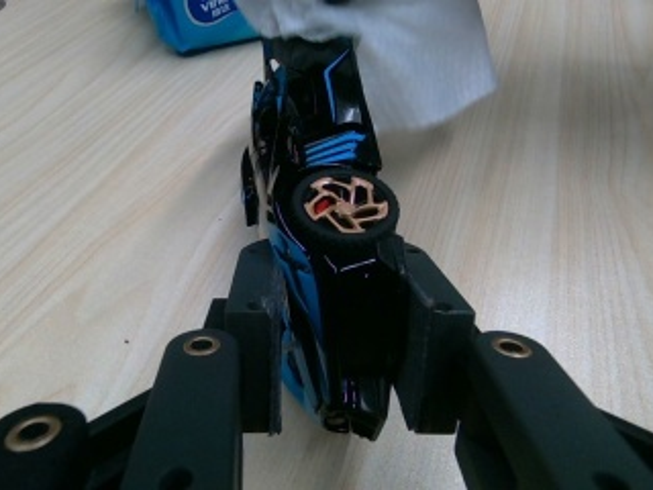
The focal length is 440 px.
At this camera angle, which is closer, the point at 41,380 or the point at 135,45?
the point at 41,380

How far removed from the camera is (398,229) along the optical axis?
0.175 metres

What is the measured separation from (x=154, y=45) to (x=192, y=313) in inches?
8.04

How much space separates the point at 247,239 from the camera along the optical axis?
169mm

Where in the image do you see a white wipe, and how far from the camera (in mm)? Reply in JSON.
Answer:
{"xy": [409, 52], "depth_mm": 146}

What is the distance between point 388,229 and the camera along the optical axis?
0.258ft

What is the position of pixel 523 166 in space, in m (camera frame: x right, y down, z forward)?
(0.086, -0.034, 0.201)

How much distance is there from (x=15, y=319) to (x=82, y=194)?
0.062 metres

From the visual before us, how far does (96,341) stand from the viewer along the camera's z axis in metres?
0.138

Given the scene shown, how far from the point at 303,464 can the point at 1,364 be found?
100 millimetres

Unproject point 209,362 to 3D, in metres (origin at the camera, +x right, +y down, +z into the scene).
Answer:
(-0.017, 0.017, 0.063)

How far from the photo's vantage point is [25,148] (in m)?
0.204

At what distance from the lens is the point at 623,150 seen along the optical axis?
0.686ft

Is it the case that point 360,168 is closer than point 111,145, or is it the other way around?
point 360,168

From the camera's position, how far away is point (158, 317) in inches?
5.72

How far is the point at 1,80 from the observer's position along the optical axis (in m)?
0.244

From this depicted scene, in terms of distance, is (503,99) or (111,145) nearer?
(111,145)

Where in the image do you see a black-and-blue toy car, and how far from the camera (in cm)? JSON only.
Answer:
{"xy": [321, 174], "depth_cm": 8.4}

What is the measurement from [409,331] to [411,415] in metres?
0.015
